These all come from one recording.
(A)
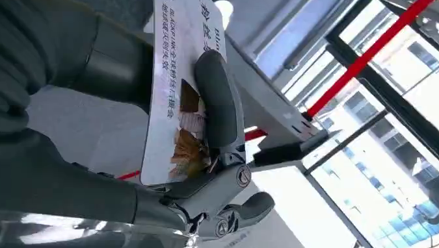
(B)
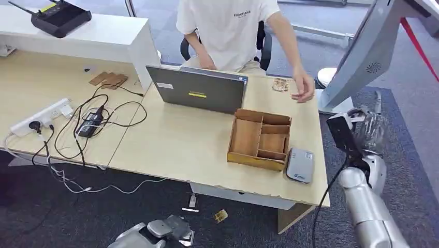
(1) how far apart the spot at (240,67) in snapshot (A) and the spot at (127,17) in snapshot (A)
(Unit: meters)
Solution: 0.6 m
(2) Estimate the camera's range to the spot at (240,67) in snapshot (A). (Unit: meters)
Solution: 1.4 m
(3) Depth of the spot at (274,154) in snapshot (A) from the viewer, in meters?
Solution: 1.1 m
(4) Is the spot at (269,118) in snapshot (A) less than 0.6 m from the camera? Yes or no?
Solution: No
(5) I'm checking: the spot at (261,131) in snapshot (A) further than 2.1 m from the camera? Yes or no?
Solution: No
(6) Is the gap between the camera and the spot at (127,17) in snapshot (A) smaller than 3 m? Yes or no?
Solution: Yes
